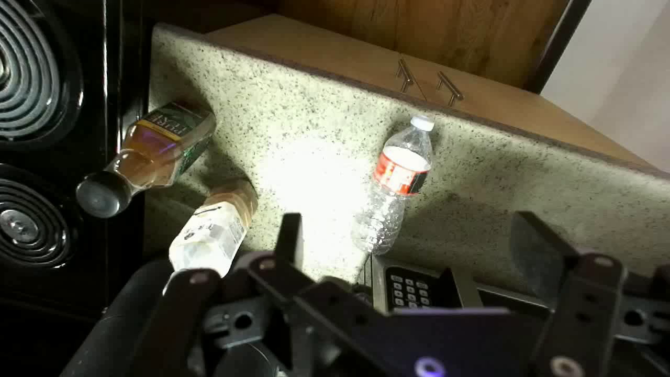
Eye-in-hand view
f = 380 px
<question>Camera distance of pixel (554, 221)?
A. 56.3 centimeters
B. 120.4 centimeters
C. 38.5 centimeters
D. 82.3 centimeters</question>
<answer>A</answer>
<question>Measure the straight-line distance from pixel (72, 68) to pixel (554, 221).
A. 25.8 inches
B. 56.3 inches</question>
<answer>A</answer>
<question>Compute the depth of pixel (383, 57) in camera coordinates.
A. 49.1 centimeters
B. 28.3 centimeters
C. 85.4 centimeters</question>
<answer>C</answer>
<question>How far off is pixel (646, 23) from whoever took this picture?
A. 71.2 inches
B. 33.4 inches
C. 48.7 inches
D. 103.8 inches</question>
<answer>B</answer>
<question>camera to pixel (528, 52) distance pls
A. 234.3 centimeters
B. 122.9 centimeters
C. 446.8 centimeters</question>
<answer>B</answer>
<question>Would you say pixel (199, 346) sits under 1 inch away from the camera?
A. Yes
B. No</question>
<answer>B</answer>
